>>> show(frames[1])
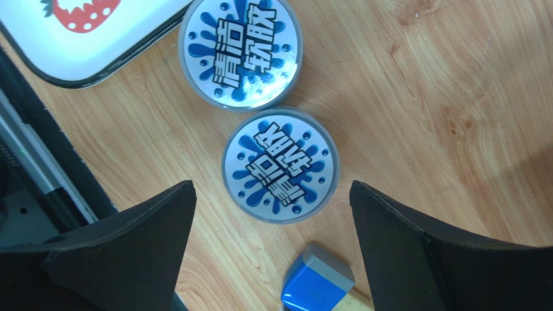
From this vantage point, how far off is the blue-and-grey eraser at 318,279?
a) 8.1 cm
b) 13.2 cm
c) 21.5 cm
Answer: c) 21.5 cm
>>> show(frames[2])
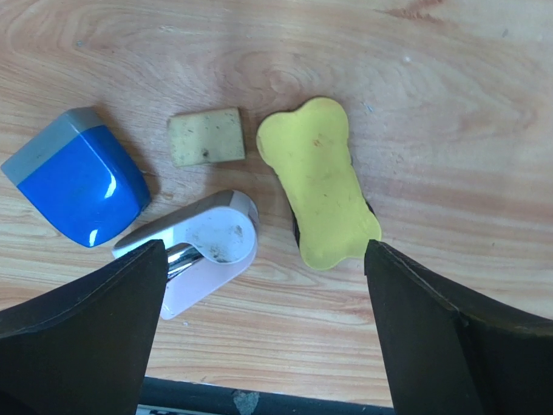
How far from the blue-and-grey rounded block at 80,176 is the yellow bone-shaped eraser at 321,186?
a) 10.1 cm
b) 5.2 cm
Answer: a) 10.1 cm
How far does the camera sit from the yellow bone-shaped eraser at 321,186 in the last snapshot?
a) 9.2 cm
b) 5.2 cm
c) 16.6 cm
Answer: c) 16.6 cm
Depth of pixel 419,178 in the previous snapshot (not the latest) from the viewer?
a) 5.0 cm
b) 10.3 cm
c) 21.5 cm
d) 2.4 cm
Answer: c) 21.5 cm
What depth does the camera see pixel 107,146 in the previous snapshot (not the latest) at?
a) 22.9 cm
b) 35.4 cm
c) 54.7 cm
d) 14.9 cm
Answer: a) 22.9 cm
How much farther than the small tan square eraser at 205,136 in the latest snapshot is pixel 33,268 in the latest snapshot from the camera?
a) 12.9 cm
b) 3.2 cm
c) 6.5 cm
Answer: b) 3.2 cm
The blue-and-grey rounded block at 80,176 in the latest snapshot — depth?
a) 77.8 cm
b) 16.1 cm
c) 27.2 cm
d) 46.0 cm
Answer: b) 16.1 cm
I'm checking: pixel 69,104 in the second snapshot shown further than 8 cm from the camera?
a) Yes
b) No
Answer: a) Yes
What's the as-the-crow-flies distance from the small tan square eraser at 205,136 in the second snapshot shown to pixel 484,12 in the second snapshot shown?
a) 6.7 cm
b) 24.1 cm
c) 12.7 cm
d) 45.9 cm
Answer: c) 12.7 cm
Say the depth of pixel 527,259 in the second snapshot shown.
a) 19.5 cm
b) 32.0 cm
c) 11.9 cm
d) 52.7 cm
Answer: a) 19.5 cm
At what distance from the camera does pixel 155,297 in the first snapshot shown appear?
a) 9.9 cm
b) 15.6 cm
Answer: a) 9.9 cm
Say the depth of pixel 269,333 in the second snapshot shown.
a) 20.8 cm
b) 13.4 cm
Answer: a) 20.8 cm
